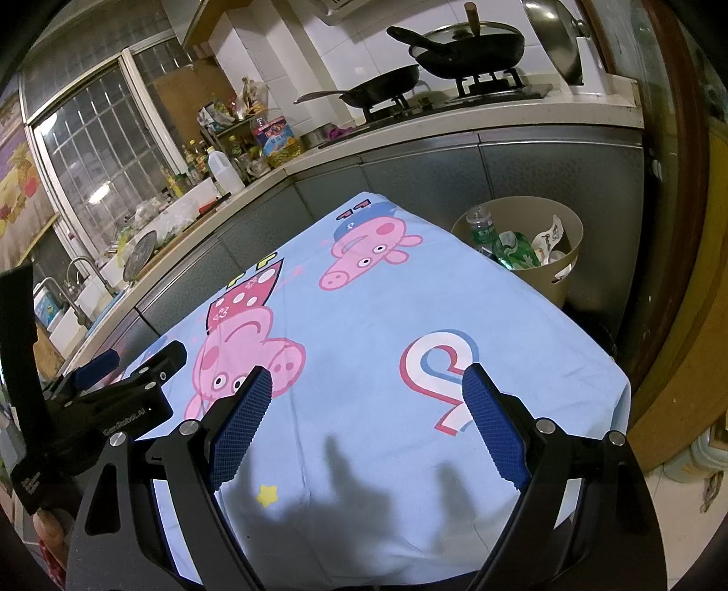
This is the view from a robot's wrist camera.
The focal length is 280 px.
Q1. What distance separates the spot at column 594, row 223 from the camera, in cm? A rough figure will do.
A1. approximately 43cm

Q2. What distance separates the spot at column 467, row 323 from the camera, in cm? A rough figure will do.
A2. approximately 27cm

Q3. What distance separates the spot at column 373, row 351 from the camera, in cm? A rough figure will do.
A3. approximately 29cm

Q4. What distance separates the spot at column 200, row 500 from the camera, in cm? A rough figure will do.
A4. approximately 4cm

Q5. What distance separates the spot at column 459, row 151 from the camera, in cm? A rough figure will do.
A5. approximately 55cm

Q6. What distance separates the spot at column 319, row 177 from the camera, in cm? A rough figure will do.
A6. approximately 94cm

